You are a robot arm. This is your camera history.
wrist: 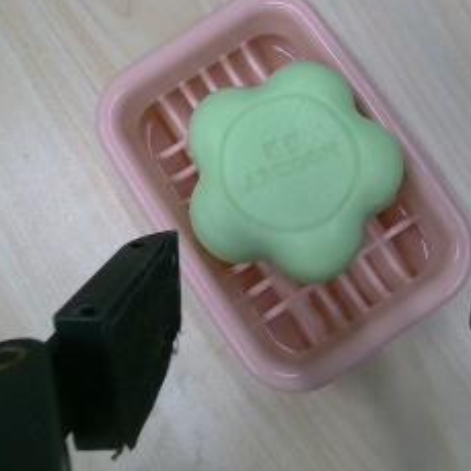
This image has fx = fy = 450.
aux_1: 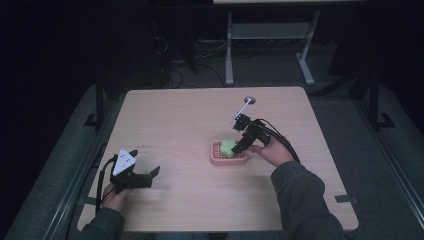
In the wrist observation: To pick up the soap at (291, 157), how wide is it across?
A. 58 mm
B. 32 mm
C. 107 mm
A
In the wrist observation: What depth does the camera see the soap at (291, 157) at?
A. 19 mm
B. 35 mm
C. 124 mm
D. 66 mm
C
